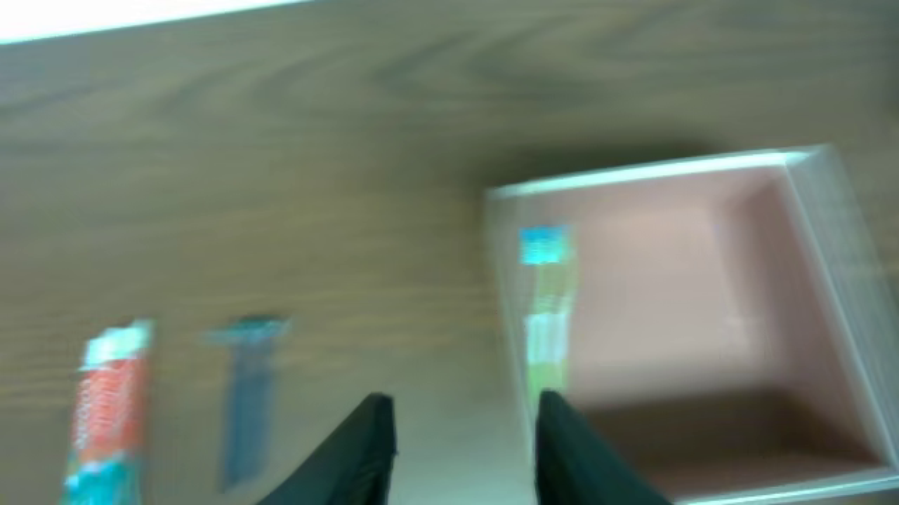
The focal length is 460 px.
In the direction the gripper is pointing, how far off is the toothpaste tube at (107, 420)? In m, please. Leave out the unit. 0.171
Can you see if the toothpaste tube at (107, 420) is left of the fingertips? Yes.
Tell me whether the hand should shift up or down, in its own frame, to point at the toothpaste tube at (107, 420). down
